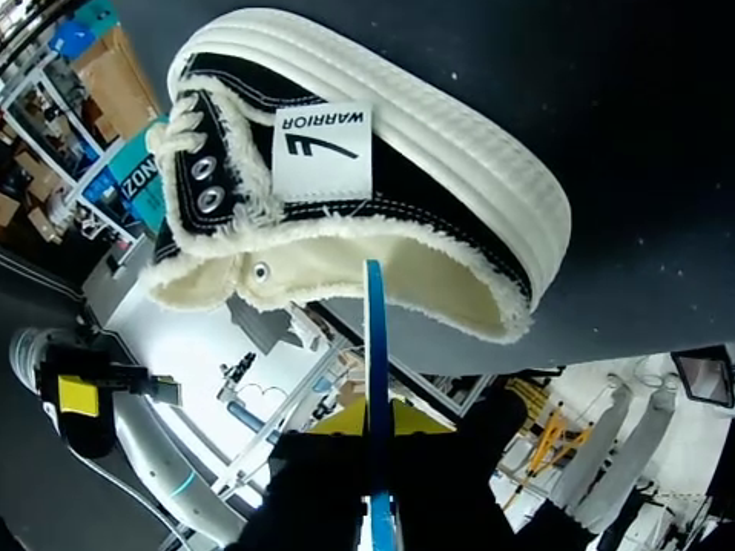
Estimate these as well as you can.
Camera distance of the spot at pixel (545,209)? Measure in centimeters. 9.8 centimetres
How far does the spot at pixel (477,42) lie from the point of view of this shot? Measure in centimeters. 7.8 centimetres
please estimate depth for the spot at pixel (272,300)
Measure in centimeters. 16.4 centimetres
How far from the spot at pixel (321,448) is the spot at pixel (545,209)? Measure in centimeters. 10.3 centimetres
